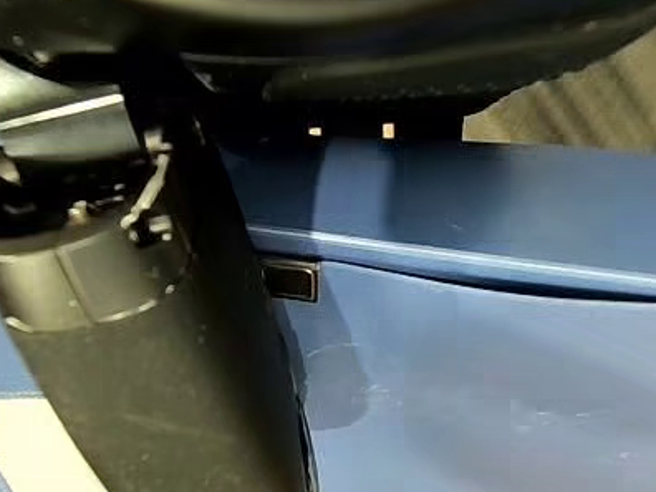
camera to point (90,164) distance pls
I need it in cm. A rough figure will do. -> 6cm, roughly.
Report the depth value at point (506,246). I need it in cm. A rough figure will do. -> Approximately 9cm.
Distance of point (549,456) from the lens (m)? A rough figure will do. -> Point (549,456) sits about 0.13m away.
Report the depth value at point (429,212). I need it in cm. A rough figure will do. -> Depth: 9cm.
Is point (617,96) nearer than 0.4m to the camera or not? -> no
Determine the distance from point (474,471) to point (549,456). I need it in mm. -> Roughly 19mm in a straight line.
